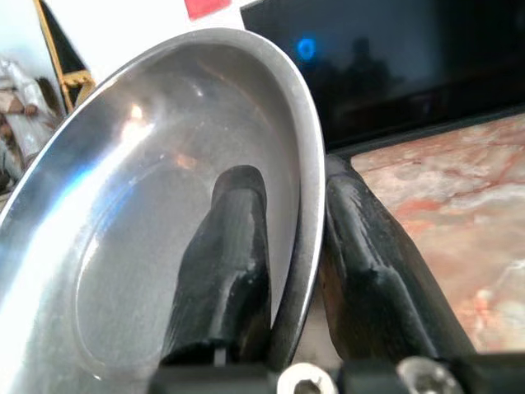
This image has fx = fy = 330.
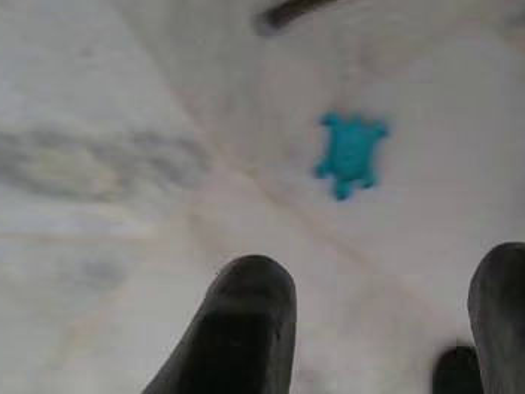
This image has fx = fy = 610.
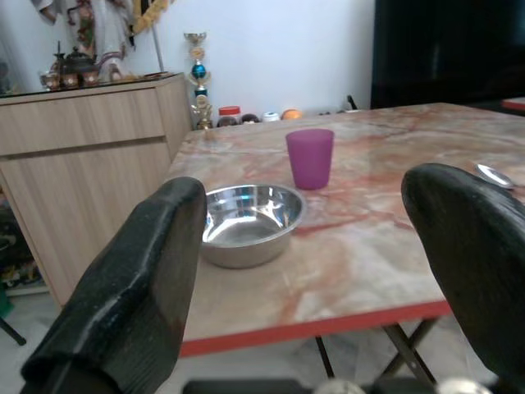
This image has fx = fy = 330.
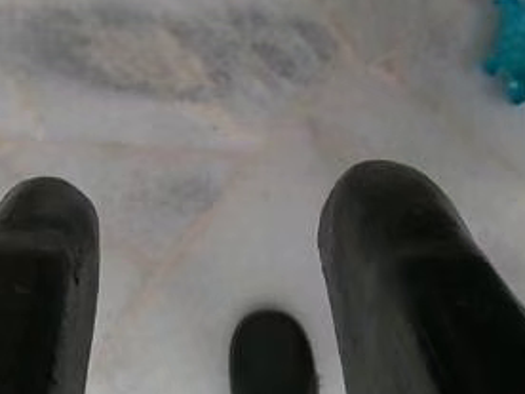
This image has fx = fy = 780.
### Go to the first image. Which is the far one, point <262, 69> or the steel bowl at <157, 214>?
The steel bowl at <157, 214>

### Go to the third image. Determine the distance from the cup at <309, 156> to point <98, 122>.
785 millimetres

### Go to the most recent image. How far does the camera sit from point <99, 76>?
637 millimetres

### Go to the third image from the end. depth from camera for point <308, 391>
615 millimetres

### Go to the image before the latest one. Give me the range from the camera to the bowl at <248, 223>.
405 millimetres

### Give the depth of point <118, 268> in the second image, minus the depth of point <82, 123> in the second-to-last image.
-330 millimetres

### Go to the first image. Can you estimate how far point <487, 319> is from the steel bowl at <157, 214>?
276 millimetres

